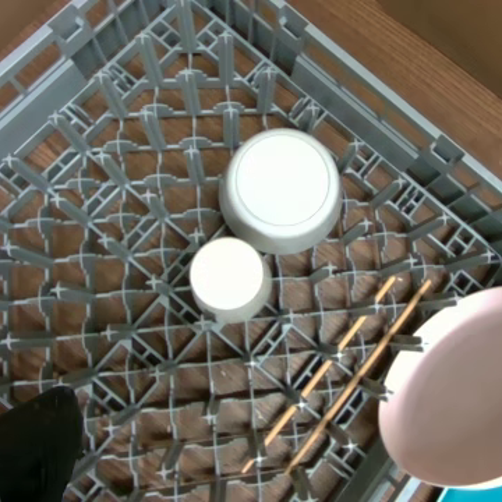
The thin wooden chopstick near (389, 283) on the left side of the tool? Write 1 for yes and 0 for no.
0

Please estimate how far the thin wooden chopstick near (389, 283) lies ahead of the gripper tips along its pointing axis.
0.340 metres.

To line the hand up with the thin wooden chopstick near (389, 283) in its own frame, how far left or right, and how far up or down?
Right: 0.094 metres and down: 0.166 metres.

